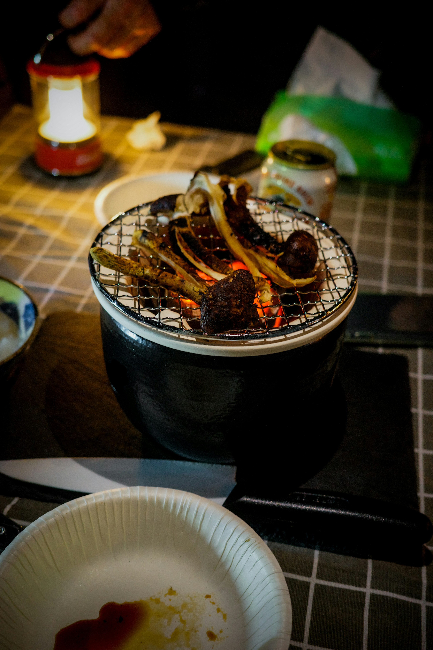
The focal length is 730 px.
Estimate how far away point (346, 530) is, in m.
0.444
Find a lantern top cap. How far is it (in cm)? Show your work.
Location: (63, 69)
Opposite edges: (26, 69), (100, 68)
Size in pixels = √((100 - 26)² + (69 - 68)²) = 74 px
Physical size ≈ 6.8 cm
Distance from the camera = focal length · physical size / size in pixels = 730 · 6.8 / 74 = 67.1 cm
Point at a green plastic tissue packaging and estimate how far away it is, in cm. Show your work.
Location: (354, 129)
Opposite edges: (269, 108), (415, 150)
Size in pixels = √((415 - 269)² + (150 - 108)²) = 152 px
Physical size ≈ 15.7 cm
Distance from the camera = focal length · physical size / size in pixels = 730 · 15.7 / 152 = 75.4 cm
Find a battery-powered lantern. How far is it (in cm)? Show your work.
Location: (65, 110)
Opposite edges: (54, 33), (73, 175)
Size in pixels = √((73 - 54)² + (175 - 33)²) = 143 px
Physical size ≈ 14.1 cm
Distance from the camera = focal length · physical size / size in pixels = 730 · 14.1 / 143 = 72.0 cm
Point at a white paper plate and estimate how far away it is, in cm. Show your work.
Location: (137, 192)
Opposite edges: (93, 207), (193, 173)
Size in pixels = √((193 - 93)² + (207 - 173)²) = 106 px
Physical size ≈ 9.1 cm
Distance from the camera = focal length · physical size / size in pixels = 730 · 9.1 / 106 = 62.7 cm
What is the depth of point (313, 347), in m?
0.424
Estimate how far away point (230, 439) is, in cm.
44.2
